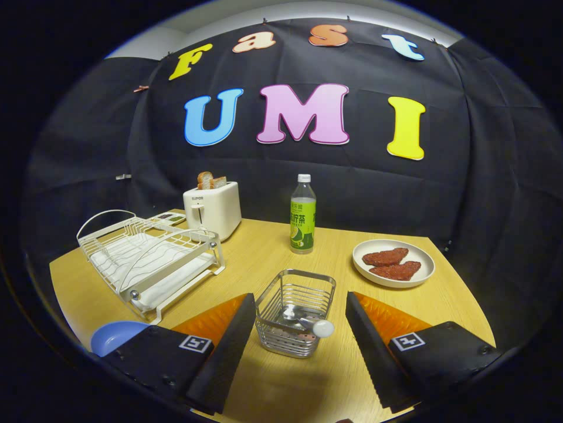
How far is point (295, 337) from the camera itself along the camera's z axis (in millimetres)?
164

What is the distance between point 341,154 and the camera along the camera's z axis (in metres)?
0.637

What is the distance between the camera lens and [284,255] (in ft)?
1.487

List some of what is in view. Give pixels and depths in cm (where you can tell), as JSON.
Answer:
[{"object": "silver wire basket", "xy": [295, 311]}, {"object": "white plate", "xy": [394, 263], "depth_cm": 36.1}, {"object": "green-labelled bottle", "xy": [302, 216], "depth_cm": 42.8}, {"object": "white wire dish rack", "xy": [148, 258]}, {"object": "wooden table", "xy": [275, 252], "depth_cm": 46.8}, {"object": "white toaster", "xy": [213, 209], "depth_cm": 47.6}]

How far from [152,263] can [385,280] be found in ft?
1.706

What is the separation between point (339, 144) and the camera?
626 millimetres

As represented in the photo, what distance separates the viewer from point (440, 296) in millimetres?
235

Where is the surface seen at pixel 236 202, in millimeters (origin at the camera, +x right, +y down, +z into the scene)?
(-151, -33, 625)

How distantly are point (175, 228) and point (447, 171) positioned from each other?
3.178 ft

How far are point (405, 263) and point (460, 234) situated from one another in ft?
1.837

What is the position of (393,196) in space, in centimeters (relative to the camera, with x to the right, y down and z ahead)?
(42.2, -7.0, 63.7)

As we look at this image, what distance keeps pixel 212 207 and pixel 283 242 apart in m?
0.220

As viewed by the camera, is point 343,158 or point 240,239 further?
point 343,158

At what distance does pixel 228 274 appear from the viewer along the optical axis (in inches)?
14.75

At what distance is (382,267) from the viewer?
0.347 m

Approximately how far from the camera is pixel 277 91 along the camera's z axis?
0.611m

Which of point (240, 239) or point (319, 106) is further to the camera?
point (319, 106)

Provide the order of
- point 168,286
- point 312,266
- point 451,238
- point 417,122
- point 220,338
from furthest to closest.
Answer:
point 451,238
point 417,122
point 312,266
point 168,286
point 220,338
